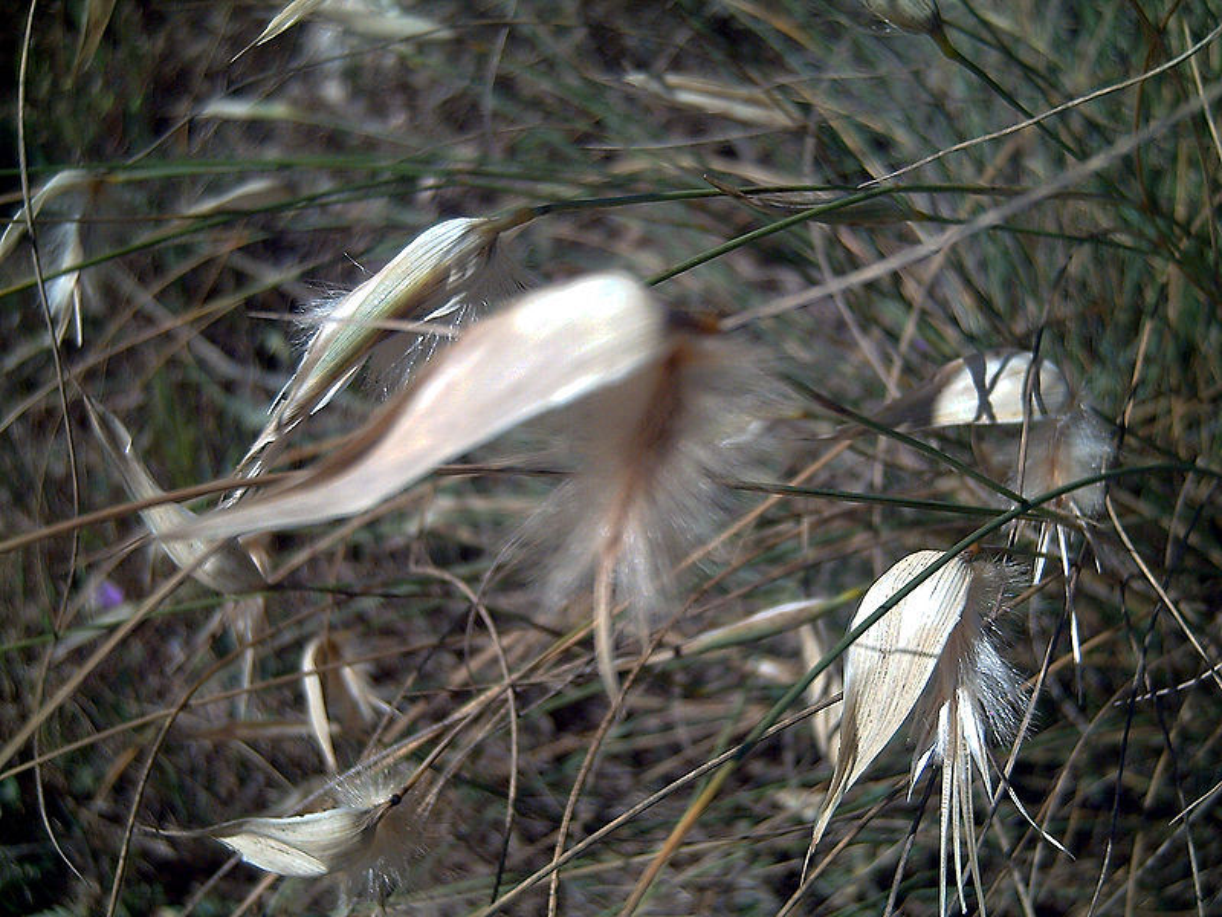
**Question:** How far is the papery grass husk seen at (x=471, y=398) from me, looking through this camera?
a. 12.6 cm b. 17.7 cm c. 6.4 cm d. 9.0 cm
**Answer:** c

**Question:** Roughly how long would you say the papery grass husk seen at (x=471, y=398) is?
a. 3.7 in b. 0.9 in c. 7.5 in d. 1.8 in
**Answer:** b

